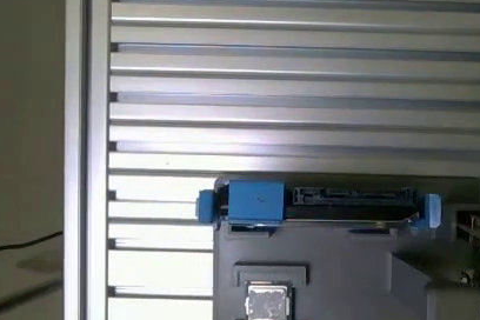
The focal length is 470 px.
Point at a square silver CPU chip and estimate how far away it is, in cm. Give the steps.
Position in the image: (267, 300)
Edges: (245, 305), (290, 305)
Span in the image = 290 - 245 = 45 px
Real span ≈ 3.5 cm
Depth = focal length · real span / span in the image = 470 · 3.5 / 45 = 36.6 cm
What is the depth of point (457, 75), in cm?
37.3
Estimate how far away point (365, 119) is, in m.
0.37
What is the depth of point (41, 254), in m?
1.16
